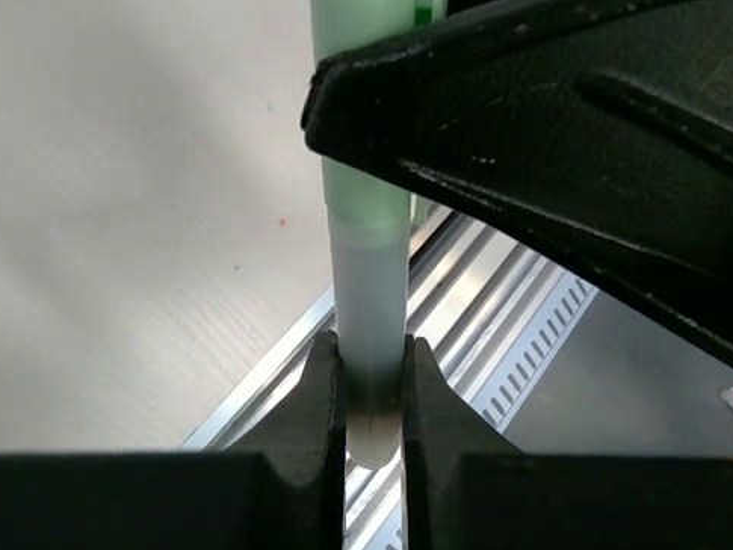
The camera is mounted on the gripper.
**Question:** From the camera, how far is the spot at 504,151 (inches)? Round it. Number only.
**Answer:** 3

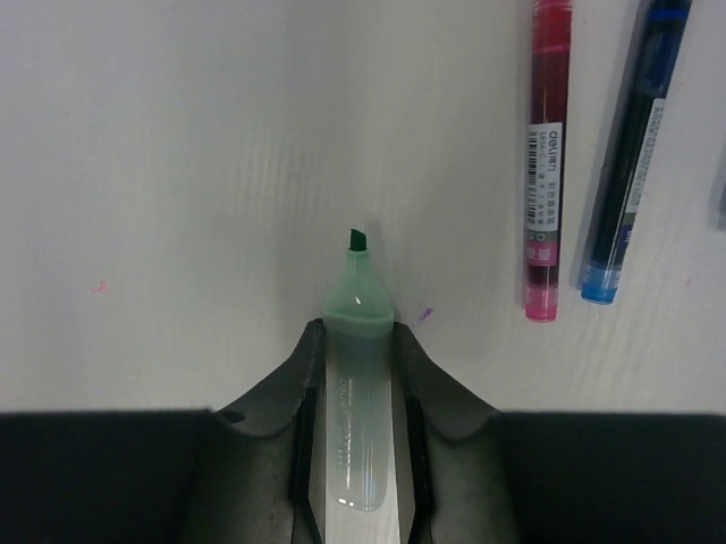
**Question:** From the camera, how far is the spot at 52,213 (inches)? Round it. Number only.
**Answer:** 6

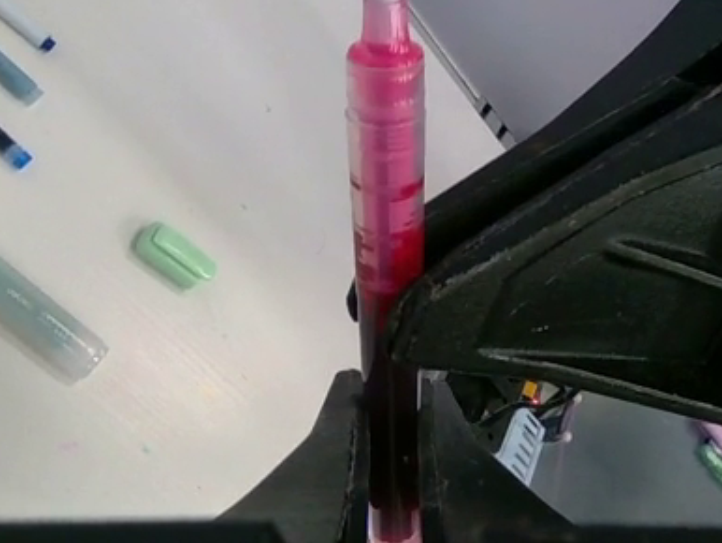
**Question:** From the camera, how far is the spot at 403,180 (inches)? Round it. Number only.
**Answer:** 4

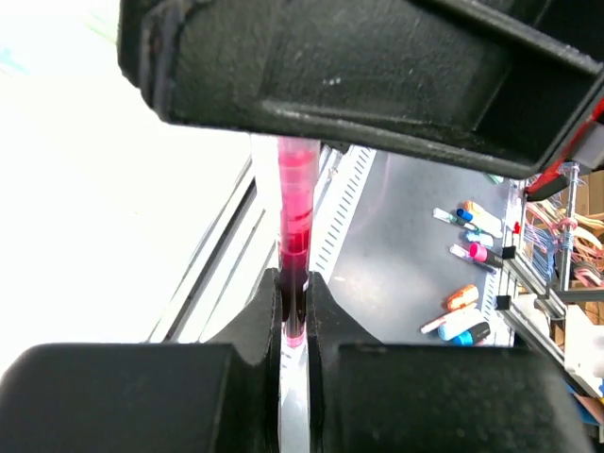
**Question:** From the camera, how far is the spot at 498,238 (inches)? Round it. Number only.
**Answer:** 29

